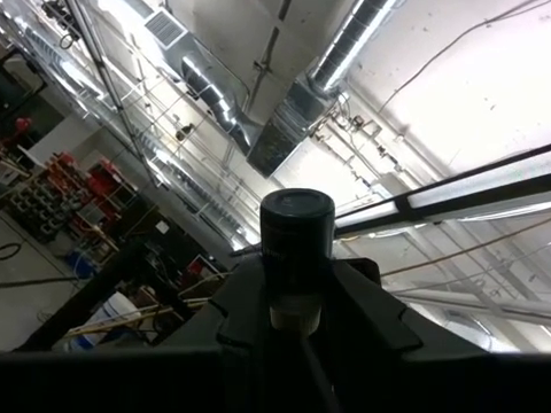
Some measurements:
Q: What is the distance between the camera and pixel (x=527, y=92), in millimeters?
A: That's 1956mm.
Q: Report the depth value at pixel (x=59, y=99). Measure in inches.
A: Pixel (x=59, y=99) sits about 194.5in away.
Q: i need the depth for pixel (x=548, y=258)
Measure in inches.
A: It's 103.7in away.
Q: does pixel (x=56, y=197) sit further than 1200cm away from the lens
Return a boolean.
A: False
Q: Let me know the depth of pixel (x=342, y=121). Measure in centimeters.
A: Estimated at 297.3cm.
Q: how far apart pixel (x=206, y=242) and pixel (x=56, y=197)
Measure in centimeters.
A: Around 215.2cm, point to point.
